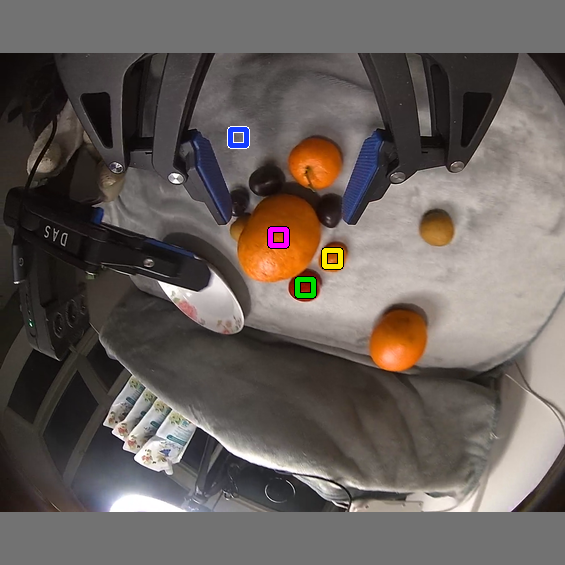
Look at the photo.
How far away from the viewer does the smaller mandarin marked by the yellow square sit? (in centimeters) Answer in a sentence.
Relative to the camera, the smaller mandarin marked by the yellow square sits at a depth of 18.6 centimetres.

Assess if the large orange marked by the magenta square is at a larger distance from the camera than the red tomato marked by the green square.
no

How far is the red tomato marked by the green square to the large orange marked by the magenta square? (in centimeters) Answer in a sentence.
The actual distance between the red tomato marked by the green square and the large orange marked by the magenta square is close to 8.5 centimetres.

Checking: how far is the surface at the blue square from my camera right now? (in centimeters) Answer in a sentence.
From the lens, the surface at the blue square is about 15.2 centimetres away.

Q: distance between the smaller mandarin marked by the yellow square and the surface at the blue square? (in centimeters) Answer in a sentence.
Between the smaller mandarin marked by the yellow square and the surface at the blue square, the distance is 13.3 centimetres.

